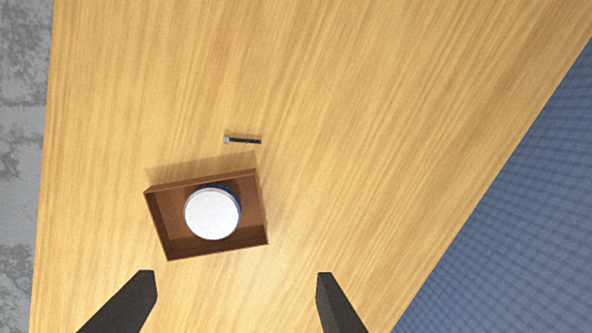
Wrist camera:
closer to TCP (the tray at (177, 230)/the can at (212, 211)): can
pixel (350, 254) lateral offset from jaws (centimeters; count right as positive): 17
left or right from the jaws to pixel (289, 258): right
